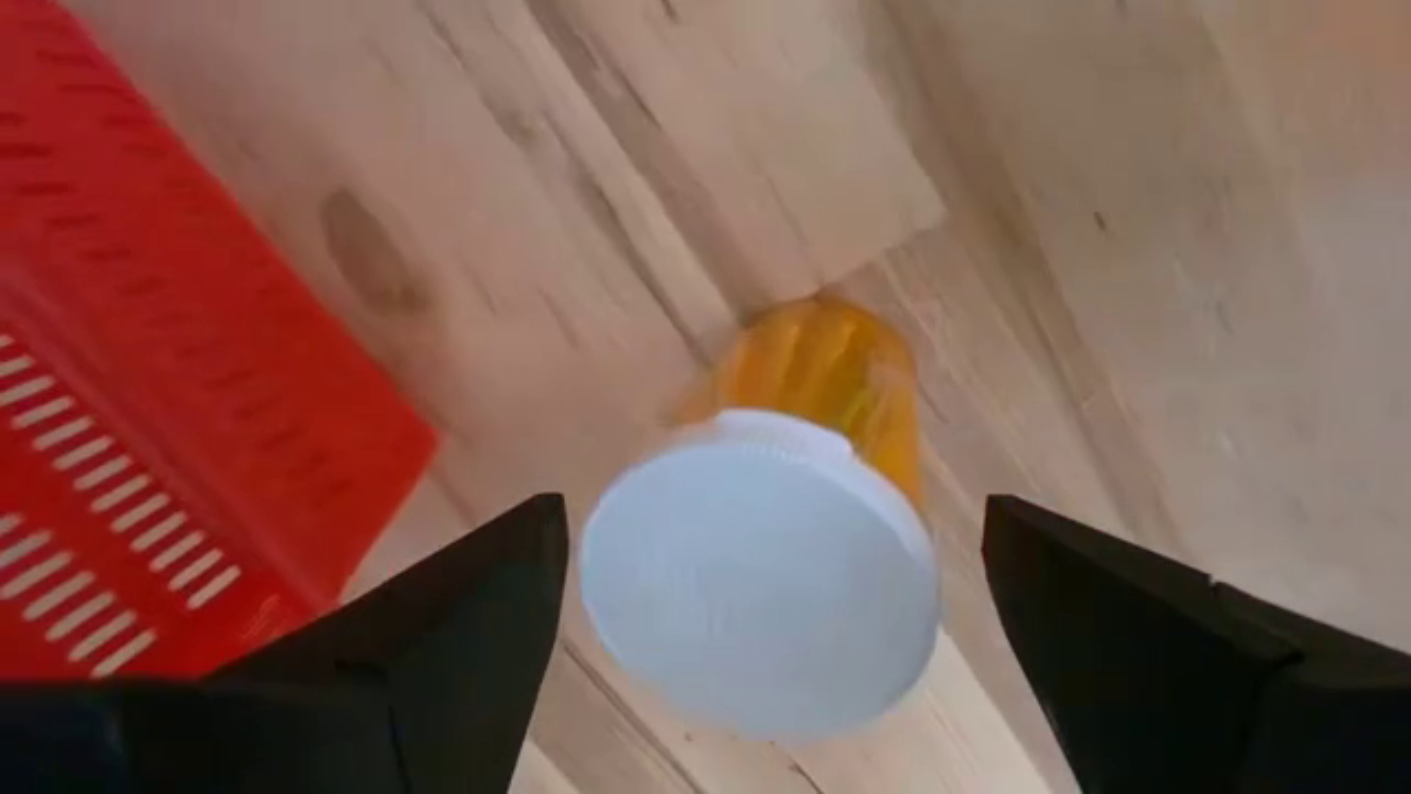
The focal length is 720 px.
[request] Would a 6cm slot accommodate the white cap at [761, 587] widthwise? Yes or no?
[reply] yes
